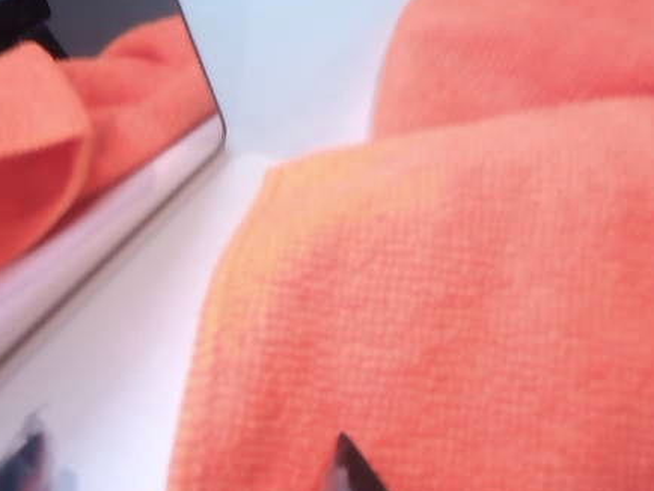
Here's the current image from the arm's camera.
Vertical offset of the cloth near column 482, row 276 w.r.t. gripper axis, tool frame. Use a full sentence. Answer: In the gripper's frame, the cloth near column 482, row 276 sits relative to its pointing line, up or down, at 1.3 centimetres up.
In the approach direction, what's the distance between the fingertips and the cloth near column 482, row 276? Use a full sentence. Answer: Ignoring sideways offset, the cloth near column 482, row 276 is ahead of the fingertips along the approach axis by 2.6 centimetres.
From the jaws, how far left or right is the cloth near column 482, row 276? Use a full sentence. Answer: Lining my fingers up with the cloth near column 482, row 276 takes a sideways move of 4.6 centimetres right.
